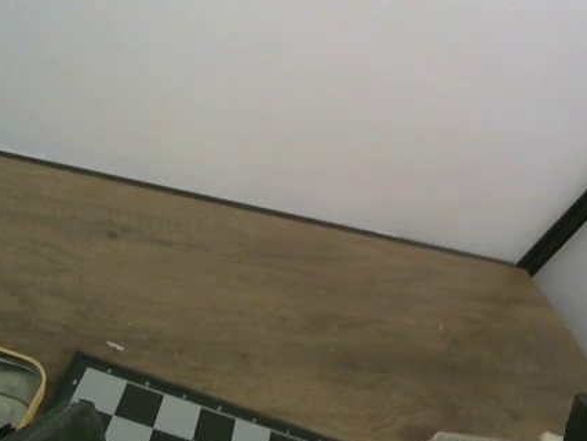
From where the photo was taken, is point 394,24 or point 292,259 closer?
point 394,24

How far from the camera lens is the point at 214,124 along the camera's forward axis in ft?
2.197

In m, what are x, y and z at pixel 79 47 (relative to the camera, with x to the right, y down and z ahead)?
(-0.220, -0.178, 0.574)

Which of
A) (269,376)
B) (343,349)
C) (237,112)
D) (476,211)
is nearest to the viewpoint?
(269,376)

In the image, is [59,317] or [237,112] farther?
[237,112]

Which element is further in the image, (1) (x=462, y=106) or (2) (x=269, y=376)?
(1) (x=462, y=106)

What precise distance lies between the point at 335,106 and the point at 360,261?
0.701ft

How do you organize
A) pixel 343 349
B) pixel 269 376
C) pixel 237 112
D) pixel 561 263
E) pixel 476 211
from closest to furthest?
1. pixel 269 376
2. pixel 343 349
3. pixel 237 112
4. pixel 476 211
5. pixel 561 263

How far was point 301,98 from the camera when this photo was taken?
67.3cm

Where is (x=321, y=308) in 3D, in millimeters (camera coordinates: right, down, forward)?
(34, 104, 639)

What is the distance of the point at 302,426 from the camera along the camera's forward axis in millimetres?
500

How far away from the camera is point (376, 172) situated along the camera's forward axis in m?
0.783

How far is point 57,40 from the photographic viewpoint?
56.5 centimetres

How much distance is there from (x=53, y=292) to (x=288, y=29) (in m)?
0.367

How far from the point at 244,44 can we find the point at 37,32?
0.207 metres

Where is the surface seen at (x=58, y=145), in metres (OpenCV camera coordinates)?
(-0.270, -0.086, 0.643)

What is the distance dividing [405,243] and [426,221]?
2.28 inches

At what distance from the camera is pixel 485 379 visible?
0.672 meters

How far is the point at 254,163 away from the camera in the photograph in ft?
2.367

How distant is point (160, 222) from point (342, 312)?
238mm

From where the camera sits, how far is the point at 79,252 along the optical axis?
54.4cm

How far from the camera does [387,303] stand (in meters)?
0.704

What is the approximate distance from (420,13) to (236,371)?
45.4 cm
